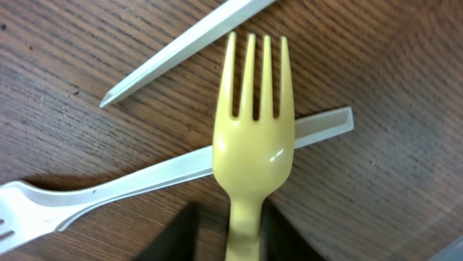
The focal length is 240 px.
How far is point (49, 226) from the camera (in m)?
0.093
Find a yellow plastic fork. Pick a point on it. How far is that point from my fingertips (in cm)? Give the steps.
Where the fingertips would meet: at (229, 214), depth ≈ 9.5 cm
Yellow plastic fork: at (253, 144), depth ≈ 7.3 cm
Forward = object depth − fingertip depth = 7.3 − 9.5 = -2.2 cm
Right of the fingertips ≈ 0.8 cm
Down from the fingertips ≈ -3.0 cm
Total distance = √(forward² + right² + down²) = √((-2.2)² + 0.8² + (-3.0)²) = 3.8 cm
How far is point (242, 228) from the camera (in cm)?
8.6
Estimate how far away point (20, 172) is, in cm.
9.1
